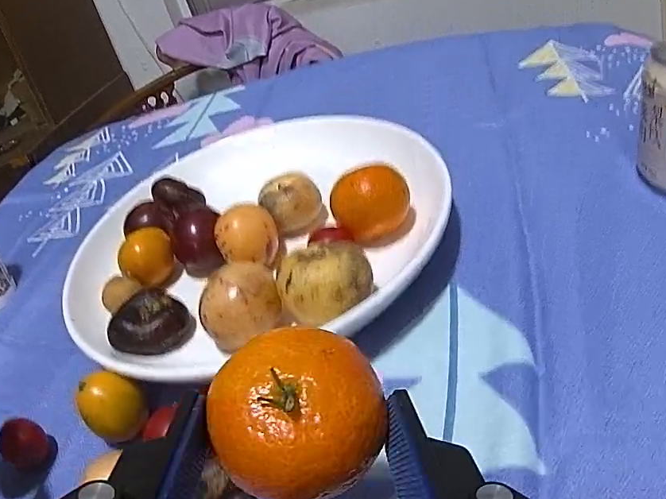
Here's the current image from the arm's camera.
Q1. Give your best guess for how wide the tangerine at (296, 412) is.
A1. 4.1 centimeters

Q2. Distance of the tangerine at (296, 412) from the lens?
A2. 10.1 centimeters

